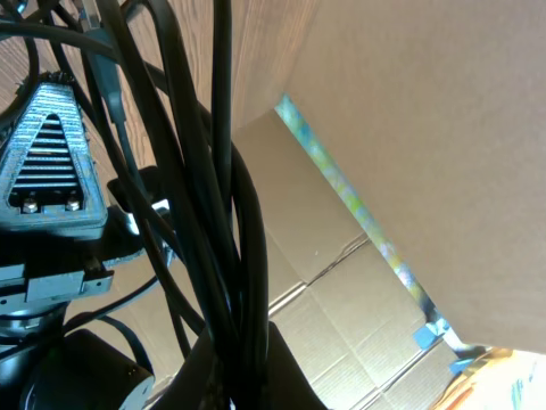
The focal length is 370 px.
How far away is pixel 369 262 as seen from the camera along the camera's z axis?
3.227 ft

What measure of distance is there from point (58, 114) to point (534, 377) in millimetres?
1190

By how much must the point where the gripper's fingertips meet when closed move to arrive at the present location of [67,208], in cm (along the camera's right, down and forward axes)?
(-10.3, -3.2, 9.6)

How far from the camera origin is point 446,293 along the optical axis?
2.834ft

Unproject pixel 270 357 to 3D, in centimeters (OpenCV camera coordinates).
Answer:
(-0.1, 3.0, 7.2)

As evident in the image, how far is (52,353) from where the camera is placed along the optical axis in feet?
0.722

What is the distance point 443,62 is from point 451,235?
343 mm

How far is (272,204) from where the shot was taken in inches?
38.29

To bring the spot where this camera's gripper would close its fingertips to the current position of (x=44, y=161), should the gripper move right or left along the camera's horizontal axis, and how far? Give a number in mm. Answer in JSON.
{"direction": "left", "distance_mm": 105}

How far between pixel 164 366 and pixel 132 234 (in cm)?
70.6

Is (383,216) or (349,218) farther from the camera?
(349,218)

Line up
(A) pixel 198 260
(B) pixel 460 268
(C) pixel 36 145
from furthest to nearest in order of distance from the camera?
1. (B) pixel 460 268
2. (C) pixel 36 145
3. (A) pixel 198 260

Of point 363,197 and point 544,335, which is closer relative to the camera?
point 544,335

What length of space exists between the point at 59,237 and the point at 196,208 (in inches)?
5.98

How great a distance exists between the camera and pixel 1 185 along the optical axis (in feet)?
0.542

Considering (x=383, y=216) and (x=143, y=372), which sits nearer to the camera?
(x=143, y=372)

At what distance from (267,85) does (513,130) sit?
51.4cm

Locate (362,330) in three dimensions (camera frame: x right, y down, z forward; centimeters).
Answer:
(22.1, 31.4, 93.8)

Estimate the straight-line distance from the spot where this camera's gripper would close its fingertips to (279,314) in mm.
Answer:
850

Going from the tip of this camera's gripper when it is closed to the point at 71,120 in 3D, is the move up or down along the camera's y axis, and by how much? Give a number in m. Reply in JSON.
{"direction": "up", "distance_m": 0.076}

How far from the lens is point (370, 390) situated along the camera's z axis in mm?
907

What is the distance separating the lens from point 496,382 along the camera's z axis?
36.95 inches

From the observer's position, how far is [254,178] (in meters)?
0.980

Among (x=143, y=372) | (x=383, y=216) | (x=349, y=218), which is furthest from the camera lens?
(x=349, y=218)

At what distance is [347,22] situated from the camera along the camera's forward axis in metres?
0.649

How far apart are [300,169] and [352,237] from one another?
227 mm

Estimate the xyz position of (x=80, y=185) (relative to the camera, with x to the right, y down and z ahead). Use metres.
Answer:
(-0.103, -0.011, 0.191)
